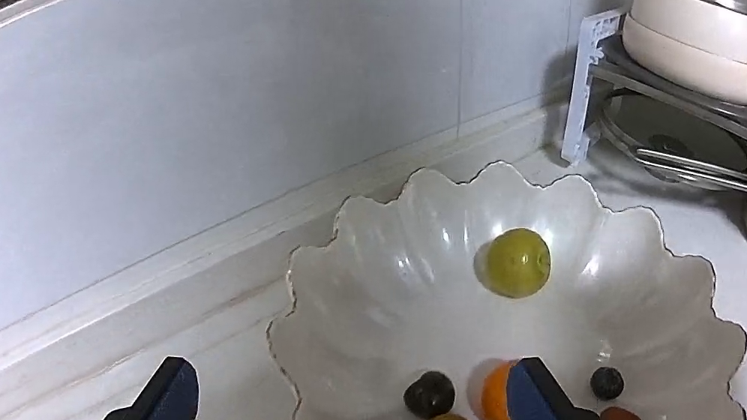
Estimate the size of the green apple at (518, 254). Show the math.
Actual size ≈ 4.8 cm
Opposite edges: (518, 228), (518, 297)
Size in the image = 297 - 228 = 69 px
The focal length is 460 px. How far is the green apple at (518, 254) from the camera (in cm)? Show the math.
Distance from the camera = focal length × actual size / size in the image = 460 × 4.8 / 69 = 32.0 cm
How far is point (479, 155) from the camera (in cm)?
43.9
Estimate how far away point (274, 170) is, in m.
0.332
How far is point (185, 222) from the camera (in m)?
0.309
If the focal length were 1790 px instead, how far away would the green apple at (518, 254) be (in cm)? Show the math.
Distance from the camera = focal length × actual size / size in the image = 1790 × 4.8 / 69 = 124.5 cm
